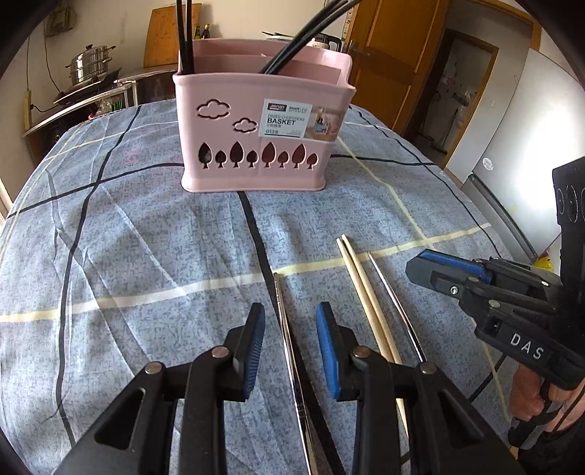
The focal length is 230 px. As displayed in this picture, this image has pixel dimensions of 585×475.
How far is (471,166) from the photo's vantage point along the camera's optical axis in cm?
183.2

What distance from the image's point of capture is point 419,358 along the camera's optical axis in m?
0.13

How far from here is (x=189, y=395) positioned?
0.05 m

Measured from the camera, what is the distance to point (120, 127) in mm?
260

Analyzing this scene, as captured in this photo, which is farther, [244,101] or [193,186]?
[193,186]

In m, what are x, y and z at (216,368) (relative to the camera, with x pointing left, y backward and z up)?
(0.025, -0.068, -0.041)

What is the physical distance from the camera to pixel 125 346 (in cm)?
9.8

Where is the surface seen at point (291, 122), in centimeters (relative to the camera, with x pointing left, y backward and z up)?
(-0.2, -15.9, 10.3)

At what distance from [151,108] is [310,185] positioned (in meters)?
0.37

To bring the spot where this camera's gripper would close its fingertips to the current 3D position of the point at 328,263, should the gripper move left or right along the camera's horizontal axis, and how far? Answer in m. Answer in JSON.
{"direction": "right", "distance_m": 0.029}

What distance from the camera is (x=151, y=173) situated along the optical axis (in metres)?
0.19

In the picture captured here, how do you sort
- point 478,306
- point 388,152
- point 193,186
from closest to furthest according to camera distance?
point 478,306 → point 193,186 → point 388,152

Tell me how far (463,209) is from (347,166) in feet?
0.67

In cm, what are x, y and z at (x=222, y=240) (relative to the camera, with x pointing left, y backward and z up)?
(4.8, -15.9, 0.8)

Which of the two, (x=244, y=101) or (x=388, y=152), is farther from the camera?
(x=388, y=152)

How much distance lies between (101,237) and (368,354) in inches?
7.83

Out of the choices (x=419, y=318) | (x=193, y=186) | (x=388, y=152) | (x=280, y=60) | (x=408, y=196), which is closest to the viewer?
(x=280, y=60)

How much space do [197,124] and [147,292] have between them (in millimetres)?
128

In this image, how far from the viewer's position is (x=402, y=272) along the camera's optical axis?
0.561ft

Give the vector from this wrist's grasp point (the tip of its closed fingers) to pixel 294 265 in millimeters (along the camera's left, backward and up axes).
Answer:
(-4, -27, 25)

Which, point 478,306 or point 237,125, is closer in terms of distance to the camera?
point 478,306

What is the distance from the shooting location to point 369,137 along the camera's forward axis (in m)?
0.35

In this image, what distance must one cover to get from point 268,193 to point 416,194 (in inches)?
7.50

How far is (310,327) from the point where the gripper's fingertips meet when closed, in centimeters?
1.8

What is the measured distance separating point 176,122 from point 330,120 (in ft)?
0.82

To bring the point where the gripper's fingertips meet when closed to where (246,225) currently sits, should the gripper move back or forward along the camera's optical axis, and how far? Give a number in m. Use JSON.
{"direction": "forward", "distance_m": 0.041}

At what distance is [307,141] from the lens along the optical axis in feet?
0.58
